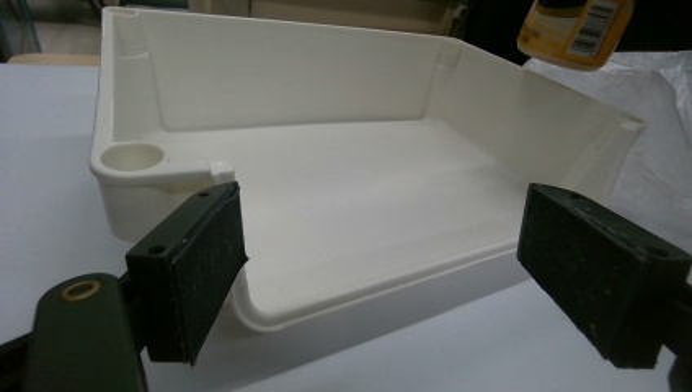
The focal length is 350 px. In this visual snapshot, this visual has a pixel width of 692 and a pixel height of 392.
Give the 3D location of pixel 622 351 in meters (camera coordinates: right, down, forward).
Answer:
(0.055, 0.031, 0.069)

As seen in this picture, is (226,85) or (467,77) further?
(467,77)

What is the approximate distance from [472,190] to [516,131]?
73mm

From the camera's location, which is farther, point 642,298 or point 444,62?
point 444,62

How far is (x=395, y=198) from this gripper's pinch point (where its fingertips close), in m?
0.138

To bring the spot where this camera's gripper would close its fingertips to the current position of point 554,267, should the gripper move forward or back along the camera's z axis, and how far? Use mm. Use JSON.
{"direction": "back", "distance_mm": 25}

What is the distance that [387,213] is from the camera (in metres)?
0.233

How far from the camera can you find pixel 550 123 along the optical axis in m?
0.270

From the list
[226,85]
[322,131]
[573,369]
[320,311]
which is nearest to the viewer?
[320,311]

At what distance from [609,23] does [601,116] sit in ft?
0.192

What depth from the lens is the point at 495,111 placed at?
1.026ft

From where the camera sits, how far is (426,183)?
270 millimetres

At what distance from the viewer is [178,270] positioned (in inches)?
2.50

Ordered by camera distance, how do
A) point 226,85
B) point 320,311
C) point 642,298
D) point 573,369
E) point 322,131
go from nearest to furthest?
1. point 642,298
2. point 320,311
3. point 573,369
4. point 226,85
5. point 322,131

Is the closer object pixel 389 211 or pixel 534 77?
pixel 389 211

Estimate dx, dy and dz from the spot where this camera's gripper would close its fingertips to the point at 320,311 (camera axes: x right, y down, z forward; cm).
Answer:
(-2.0, 3.7, 2.0)

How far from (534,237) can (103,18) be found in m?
0.236

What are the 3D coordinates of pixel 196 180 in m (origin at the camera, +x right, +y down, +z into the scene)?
(-0.037, -0.004, 0.088)

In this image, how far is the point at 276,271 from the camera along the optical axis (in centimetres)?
18.0

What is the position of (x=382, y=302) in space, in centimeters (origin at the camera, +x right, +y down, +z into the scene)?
(1.9, 5.4, 17.7)

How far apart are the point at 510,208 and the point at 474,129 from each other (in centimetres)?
10.3

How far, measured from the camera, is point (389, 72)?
32.6cm

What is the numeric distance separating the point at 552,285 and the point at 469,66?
11.50 inches

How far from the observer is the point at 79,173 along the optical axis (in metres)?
0.218

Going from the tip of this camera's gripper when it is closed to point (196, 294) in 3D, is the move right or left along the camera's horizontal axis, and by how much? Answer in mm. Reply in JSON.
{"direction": "left", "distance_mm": 40}

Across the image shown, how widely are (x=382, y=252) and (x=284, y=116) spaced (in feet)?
0.515

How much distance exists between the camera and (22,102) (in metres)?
0.274
